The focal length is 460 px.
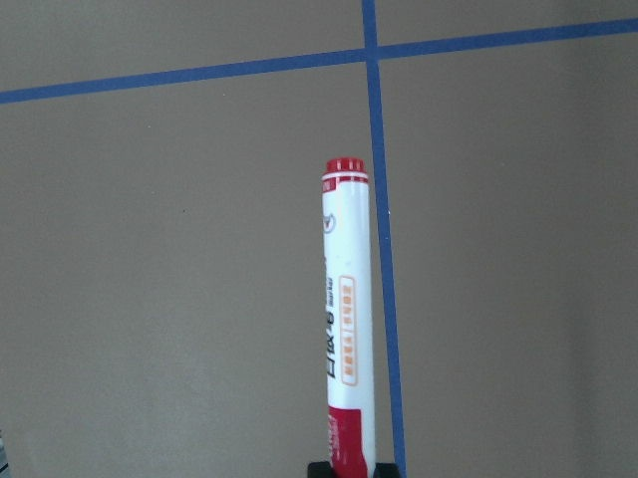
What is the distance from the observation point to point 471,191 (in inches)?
14.98

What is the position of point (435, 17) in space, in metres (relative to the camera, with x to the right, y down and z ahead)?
(0.090, -0.174, 0.359)

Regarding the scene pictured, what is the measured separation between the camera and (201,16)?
0.38 meters

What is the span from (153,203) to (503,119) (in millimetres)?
303

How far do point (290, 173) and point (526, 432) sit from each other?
312 mm

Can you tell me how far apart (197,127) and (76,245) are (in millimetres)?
158

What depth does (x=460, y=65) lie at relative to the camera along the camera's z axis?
1.193 feet

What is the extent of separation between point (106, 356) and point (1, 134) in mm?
221

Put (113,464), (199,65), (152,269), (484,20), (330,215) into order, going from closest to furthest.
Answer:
(330,215), (484,20), (199,65), (152,269), (113,464)

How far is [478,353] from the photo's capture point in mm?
404

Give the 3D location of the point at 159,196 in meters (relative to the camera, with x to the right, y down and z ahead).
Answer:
(-0.140, -0.039, 0.406)

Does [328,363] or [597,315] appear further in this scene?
[597,315]

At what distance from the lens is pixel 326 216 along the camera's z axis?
0.454 feet

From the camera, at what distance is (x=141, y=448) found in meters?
0.46

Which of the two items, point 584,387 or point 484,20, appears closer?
point 484,20

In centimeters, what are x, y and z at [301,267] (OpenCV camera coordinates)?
(-1.5, 2.3, 40.5)

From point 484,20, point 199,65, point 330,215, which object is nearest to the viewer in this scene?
point 330,215

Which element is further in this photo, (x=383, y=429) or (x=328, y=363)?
(x=383, y=429)

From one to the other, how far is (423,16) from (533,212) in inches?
7.08

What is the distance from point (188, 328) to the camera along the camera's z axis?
0.43m

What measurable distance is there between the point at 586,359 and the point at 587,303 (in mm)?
51

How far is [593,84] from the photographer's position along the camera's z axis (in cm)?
35.7

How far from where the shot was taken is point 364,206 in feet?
0.45
